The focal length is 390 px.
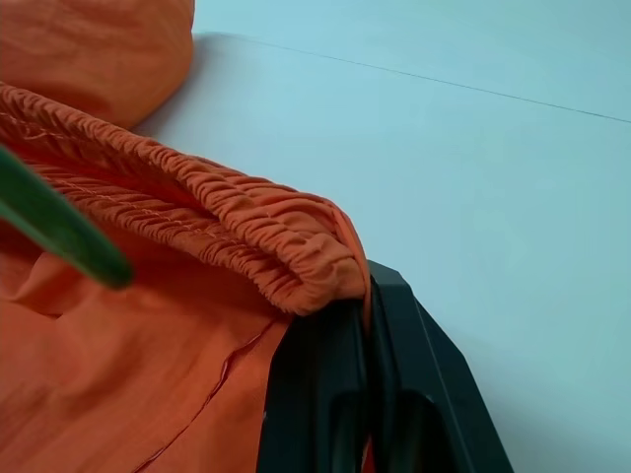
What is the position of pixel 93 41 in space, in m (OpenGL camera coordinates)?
(-0.124, 0.111, -0.220)

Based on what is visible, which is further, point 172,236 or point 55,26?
point 55,26

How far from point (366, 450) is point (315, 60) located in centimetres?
28.9

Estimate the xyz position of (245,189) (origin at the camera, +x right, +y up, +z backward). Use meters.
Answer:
(-0.013, 0.009, -0.079)

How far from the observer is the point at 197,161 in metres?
0.083

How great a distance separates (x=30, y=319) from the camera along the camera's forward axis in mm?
132

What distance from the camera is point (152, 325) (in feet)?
0.377

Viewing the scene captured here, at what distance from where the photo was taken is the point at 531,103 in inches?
9.78

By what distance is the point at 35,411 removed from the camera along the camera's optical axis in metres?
0.112

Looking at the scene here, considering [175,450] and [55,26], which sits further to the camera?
[55,26]

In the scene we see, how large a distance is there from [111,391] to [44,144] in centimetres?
7.1

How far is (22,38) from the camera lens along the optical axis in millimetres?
204

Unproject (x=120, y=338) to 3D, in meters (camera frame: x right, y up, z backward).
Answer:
(-0.056, -0.030, -0.115)

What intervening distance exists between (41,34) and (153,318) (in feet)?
0.622

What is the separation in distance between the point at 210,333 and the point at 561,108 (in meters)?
0.254

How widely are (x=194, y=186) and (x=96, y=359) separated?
0.070 metres

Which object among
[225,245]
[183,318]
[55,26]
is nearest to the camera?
[225,245]

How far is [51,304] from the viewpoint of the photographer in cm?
13.5

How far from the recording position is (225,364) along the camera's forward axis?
0.104 meters

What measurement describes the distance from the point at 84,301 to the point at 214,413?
6.4cm

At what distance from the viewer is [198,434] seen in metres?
0.096

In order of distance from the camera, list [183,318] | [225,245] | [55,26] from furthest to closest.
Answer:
[55,26] > [183,318] > [225,245]
